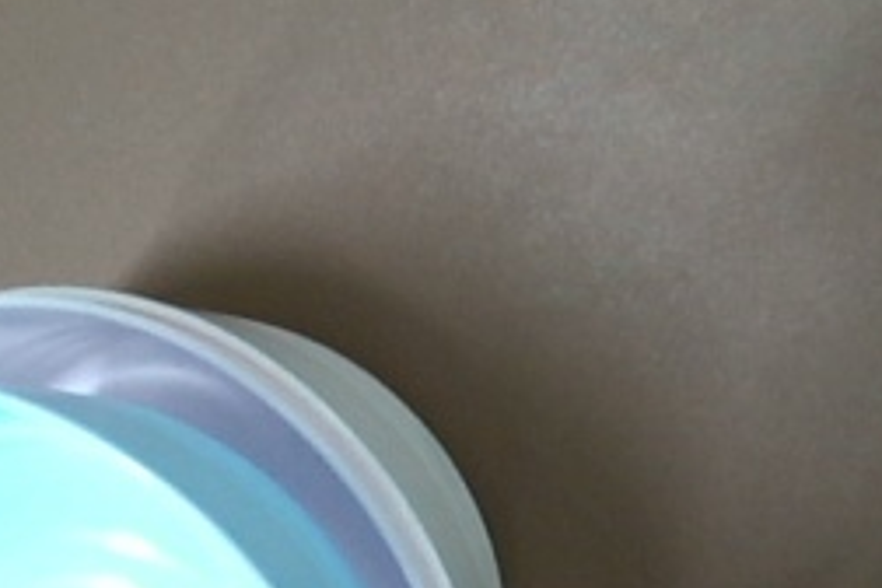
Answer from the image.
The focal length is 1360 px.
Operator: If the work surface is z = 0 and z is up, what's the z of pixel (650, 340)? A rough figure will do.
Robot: about 0 mm
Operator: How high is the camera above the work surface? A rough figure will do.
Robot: about 202 mm
